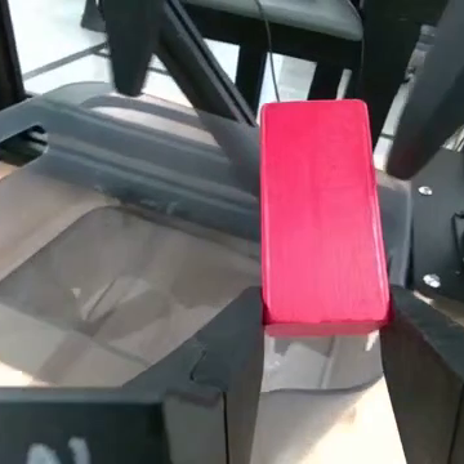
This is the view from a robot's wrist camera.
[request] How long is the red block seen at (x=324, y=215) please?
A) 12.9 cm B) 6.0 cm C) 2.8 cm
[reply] B) 6.0 cm
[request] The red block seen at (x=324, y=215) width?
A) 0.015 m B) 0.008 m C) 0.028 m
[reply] C) 0.028 m
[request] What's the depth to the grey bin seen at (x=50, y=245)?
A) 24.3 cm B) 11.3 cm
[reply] A) 24.3 cm
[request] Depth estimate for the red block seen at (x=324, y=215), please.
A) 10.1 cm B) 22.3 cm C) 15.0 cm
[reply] A) 10.1 cm
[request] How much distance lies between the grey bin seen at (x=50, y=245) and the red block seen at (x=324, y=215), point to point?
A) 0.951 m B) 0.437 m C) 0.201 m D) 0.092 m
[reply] C) 0.201 m
